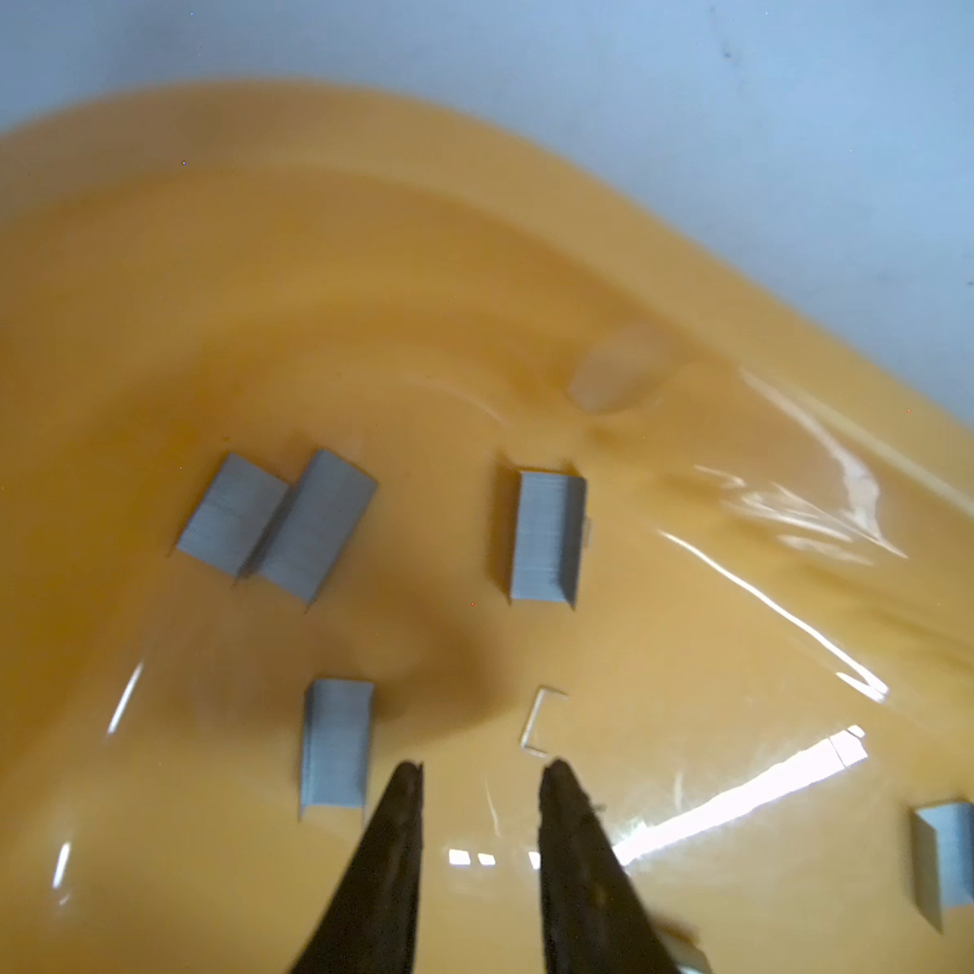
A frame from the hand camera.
Operator: The staples: how wide? Reply in plain English.
Robot: From the image, the width of the staples is estimated at 1.3 centimeters.
